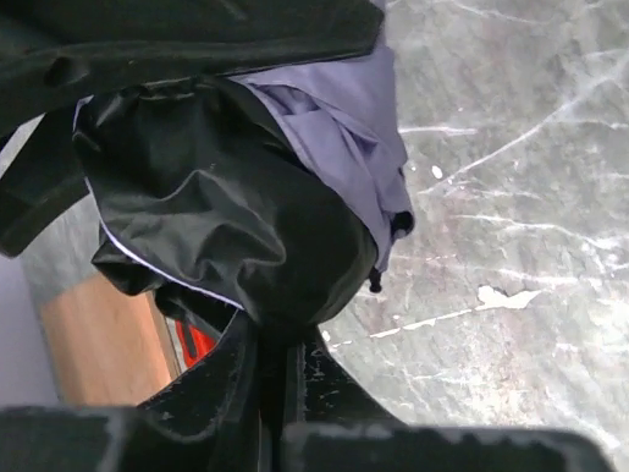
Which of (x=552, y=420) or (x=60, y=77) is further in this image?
(x=552, y=420)

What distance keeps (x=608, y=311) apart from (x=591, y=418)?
60 millimetres

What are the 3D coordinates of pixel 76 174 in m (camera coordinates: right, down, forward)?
(-0.072, -0.019, 0.159)

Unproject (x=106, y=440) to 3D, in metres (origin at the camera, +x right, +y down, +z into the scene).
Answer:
(-0.013, 0.013, 0.032)

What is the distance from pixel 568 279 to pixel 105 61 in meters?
0.253

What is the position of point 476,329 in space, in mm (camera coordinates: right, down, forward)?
(97, 56, 314)

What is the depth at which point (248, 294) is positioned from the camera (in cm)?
11.3

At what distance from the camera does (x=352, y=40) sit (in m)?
0.136

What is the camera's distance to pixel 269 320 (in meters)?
0.115

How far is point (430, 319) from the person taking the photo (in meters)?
0.332

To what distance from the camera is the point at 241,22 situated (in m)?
0.128

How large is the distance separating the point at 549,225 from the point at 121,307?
0.405 m

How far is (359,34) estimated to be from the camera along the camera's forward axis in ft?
0.450

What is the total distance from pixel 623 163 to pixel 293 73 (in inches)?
8.05

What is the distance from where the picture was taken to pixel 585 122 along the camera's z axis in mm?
270

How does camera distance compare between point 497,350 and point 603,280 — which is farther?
point 497,350

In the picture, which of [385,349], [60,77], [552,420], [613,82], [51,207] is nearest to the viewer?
[60,77]

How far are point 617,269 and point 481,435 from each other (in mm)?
274

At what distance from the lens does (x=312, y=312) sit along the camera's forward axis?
0.117 meters

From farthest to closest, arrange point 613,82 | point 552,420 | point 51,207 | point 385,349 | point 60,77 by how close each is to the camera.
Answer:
1. point 385,349
2. point 552,420
3. point 613,82
4. point 51,207
5. point 60,77

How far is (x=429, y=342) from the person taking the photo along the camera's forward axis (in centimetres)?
33.3

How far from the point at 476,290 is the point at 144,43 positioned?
0.812ft

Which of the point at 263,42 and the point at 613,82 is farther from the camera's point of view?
the point at 613,82
